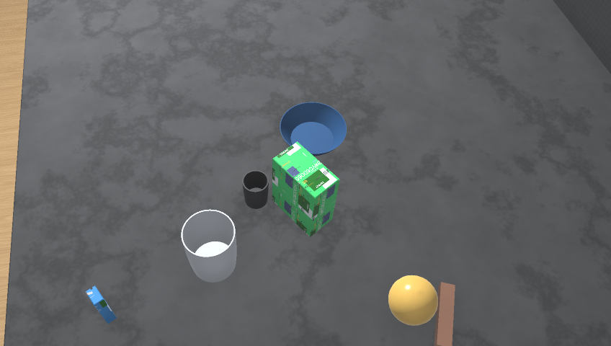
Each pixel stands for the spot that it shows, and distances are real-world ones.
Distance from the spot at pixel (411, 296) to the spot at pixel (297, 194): 17.6 cm
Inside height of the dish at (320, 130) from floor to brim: 2.6 cm
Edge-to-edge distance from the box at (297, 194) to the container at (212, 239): 8.3 cm
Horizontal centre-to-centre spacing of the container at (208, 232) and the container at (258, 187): 10.5 cm
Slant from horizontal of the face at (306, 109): 60°
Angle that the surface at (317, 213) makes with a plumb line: 0°
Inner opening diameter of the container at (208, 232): 5.7 cm
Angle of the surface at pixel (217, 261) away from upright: 1°
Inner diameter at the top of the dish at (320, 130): 9.3 cm
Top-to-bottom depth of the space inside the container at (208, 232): 7.2 cm
